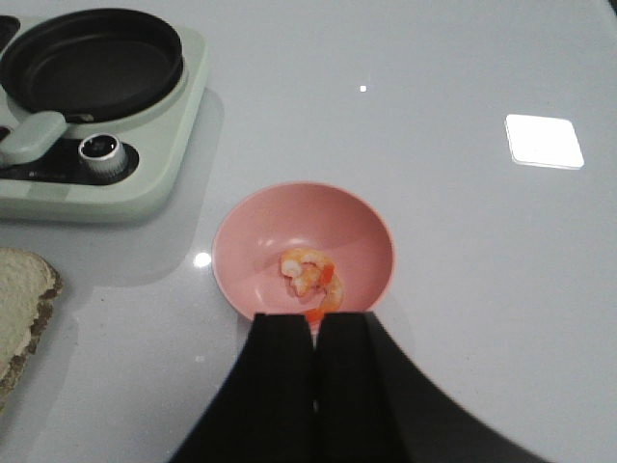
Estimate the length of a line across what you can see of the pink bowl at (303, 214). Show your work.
True size ~ 13.3 cm
Opposite edges: (213, 254), (392, 242)
Apparent size = sqrt((392 - 213)**2 + (254 - 242)**2) = 179 px
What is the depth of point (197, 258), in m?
0.411
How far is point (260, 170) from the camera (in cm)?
47.5
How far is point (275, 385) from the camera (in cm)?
8.5
